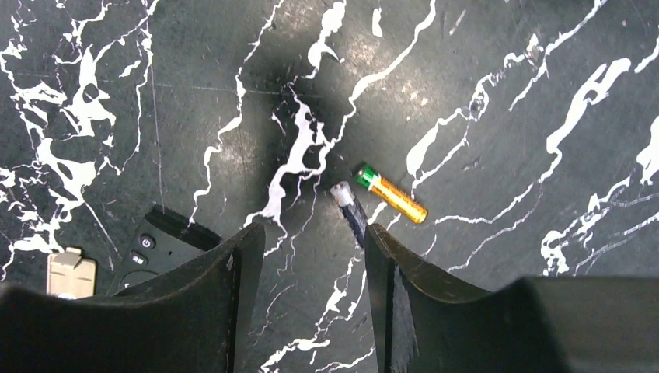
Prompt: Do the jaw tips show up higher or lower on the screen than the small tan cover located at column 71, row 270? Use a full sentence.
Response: The jaw tips are higher in the picture.

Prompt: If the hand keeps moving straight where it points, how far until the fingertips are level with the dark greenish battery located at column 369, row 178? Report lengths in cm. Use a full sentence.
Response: The approach-axis offset between the TCP and the dark greenish battery located at column 369, row 178 is 2.8 cm.

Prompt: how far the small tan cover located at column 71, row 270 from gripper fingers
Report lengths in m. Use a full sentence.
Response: Right now, the small tan cover located at column 71, row 270 is 0.142 m from the gripper tips.

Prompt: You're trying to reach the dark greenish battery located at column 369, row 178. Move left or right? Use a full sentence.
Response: To center on the dark greenish battery located at column 369, row 178, the arm must translate right.

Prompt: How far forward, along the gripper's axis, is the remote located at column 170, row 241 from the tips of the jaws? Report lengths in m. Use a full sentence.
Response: Projected onto the approach axis, the distance from the fingertips to the remote located at column 170, row 241 comes to 0.007 m.

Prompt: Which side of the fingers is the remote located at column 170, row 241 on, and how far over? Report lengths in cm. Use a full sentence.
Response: The lateral shift required before the jaws line up with the remote located at column 170, row 241 is 7.2 cm left.

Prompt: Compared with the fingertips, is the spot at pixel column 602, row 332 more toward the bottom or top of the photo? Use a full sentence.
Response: The spot at pixel column 602, row 332 is nearer the bottom of the photo than the fingertips.

